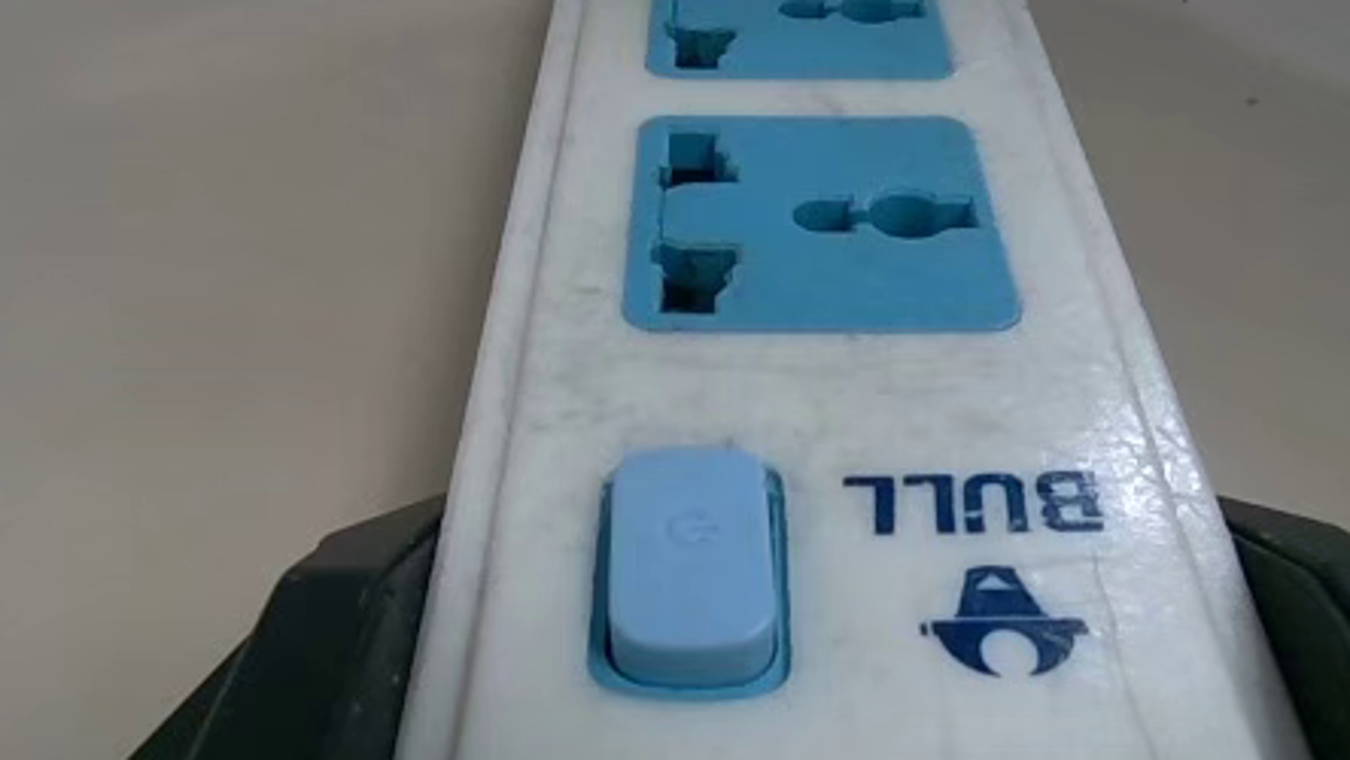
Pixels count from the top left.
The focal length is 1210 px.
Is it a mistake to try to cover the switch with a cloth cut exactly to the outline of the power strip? no
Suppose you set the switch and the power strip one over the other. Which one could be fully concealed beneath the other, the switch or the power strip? the switch
